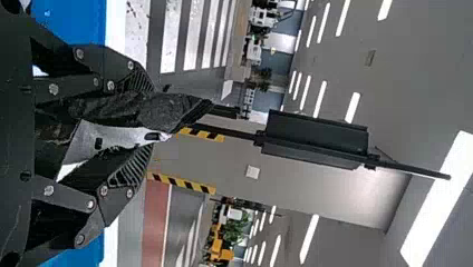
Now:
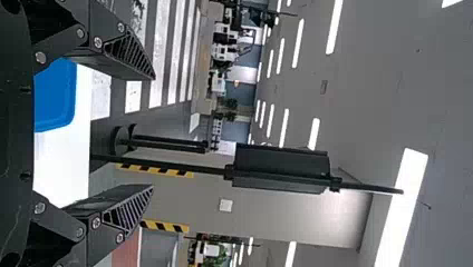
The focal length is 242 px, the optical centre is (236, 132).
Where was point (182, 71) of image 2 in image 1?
[218, 35]
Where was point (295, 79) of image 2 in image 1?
[337, 49]
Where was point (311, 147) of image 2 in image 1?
[349, 121]
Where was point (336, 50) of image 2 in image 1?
[390, 15]
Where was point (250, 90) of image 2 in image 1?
[286, 60]
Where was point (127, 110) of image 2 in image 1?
[162, 71]
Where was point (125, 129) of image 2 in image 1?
[160, 89]
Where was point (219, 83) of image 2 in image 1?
[254, 51]
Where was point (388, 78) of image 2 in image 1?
[453, 49]
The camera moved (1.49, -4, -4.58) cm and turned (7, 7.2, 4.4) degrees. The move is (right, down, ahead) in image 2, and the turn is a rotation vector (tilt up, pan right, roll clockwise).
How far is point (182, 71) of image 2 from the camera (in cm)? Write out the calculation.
Match in image 1: (218, 35)
Lens distortion: small
Without the rotation = (218, 35) rotated by (-7, -7.2, -4.4) degrees = (182, 69)
Shift in y = 69 − 71 = -2 px, too small to triangulate
Depth ≈ 466.5 cm
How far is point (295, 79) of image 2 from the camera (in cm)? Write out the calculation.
Match in image 1: (337, 49)
Lens distortion: small
Without the rotation = (337, 49) rotated by (-7, -7.2, -4.4) degrees = (295, 78)
Shift in y = 78 − 79 = -1 px, too small to triangulate
Depth ≈ 595.1 cm
